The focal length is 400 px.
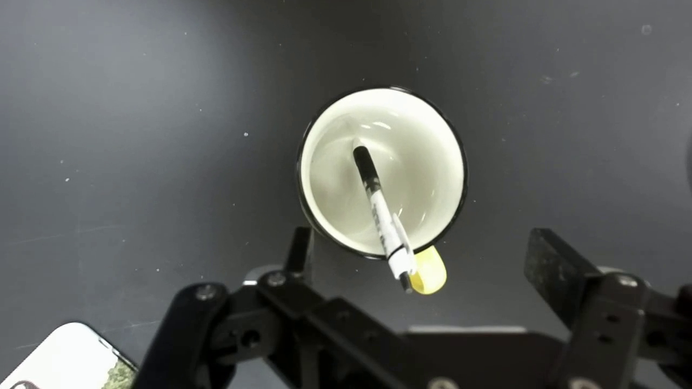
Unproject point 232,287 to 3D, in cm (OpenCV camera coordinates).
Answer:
(-8.1, 6.3, 27.6)

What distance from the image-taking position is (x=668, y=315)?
11.1 cm

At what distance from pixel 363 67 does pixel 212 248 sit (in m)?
0.177

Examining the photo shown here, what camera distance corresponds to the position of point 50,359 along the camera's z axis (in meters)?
0.248

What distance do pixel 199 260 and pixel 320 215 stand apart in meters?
0.118

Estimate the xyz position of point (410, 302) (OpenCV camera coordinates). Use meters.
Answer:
(0.046, 0.079, 0.296)

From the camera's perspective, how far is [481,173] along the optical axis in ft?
1.040

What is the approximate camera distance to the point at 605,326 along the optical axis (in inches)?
3.51

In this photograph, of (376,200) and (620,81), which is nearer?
(376,200)

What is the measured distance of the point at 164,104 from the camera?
282mm

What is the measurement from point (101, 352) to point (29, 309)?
54 mm

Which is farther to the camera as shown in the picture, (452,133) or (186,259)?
(186,259)

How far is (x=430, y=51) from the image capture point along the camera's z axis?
0.321m

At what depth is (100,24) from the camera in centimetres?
28.1

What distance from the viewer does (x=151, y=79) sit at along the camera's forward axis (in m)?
0.282

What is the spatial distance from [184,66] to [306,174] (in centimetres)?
15.1

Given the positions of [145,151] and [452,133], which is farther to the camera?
[145,151]

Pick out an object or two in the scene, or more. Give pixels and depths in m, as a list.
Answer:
- pen [385, 219]: 0.213 m
